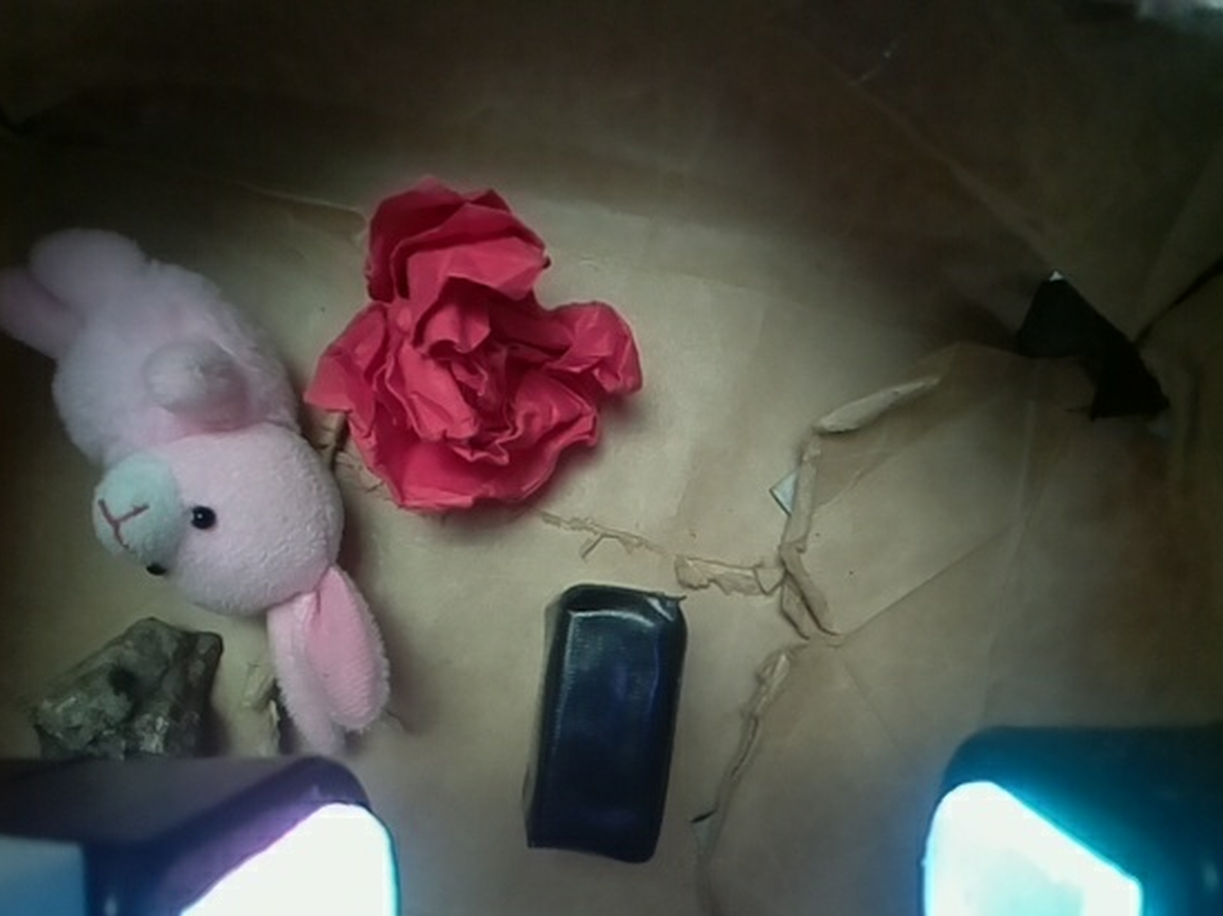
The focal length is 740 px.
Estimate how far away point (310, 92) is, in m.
0.155
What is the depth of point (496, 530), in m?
0.168
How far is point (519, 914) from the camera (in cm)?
16.4
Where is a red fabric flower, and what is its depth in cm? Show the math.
Pixel: (461, 383)
Edges: (367, 267), (557, 457)
Span in pixels = √((557 - 367)² + (457 - 267)²) = 269 px
Actual span ≈ 5.0 cm
Distance from the camera = focal length · actual span / span in pixels = 740 · 5.0 / 269 = 13.8 cm
